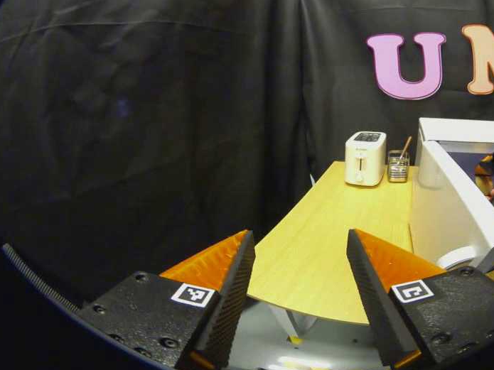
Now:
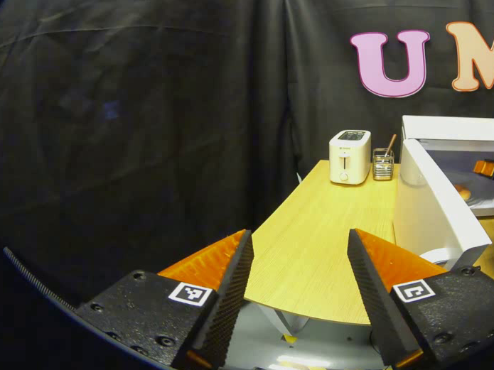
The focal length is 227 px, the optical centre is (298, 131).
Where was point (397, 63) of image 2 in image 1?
[413, 65]
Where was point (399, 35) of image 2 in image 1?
[416, 37]
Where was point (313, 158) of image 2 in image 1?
[327, 160]
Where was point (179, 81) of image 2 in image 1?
[196, 79]
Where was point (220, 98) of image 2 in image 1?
[237, 97]
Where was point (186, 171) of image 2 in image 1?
[201, 170]
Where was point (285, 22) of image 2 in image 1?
[301, 22]
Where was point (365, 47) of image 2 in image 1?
[382, 48]
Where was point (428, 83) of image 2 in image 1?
[443, 85]
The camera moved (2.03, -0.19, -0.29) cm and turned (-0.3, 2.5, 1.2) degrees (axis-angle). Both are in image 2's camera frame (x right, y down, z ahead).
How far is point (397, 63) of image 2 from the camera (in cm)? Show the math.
Match in image 1: (413, 65)
Lens distortion: too large to triangulate
Depth ≈ 76.4 cm
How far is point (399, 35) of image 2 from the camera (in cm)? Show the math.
Match in image 1: (416, 37)
Lens distortion: too large to triangulate
Depth ≈ 72.7 cm
